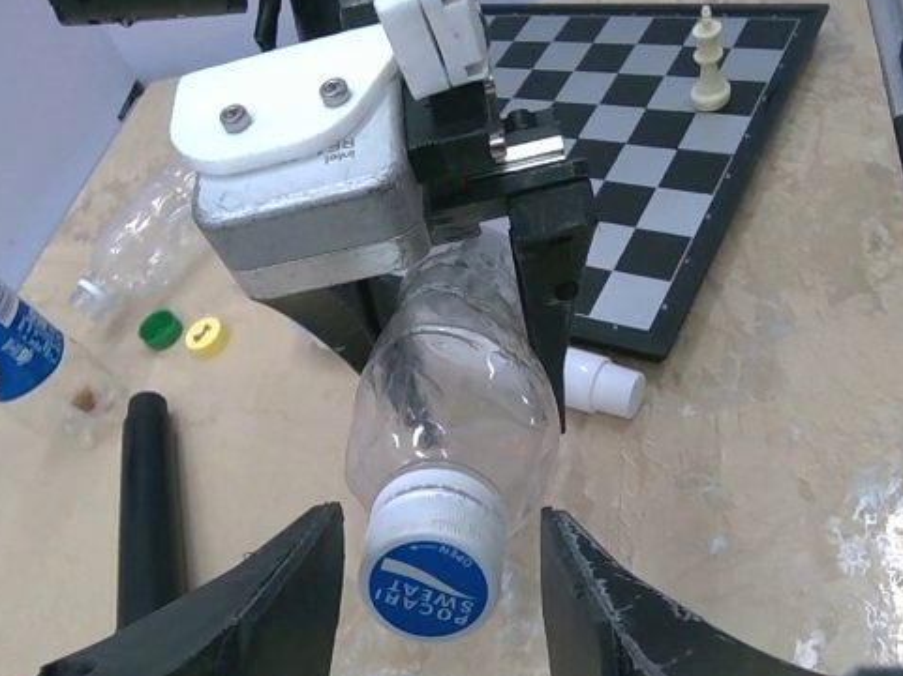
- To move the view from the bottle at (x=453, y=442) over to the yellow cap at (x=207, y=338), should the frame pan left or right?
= left
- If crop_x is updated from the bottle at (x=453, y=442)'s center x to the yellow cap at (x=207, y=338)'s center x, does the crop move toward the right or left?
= left
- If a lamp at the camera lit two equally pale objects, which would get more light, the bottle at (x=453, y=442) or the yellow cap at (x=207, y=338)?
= the bottle
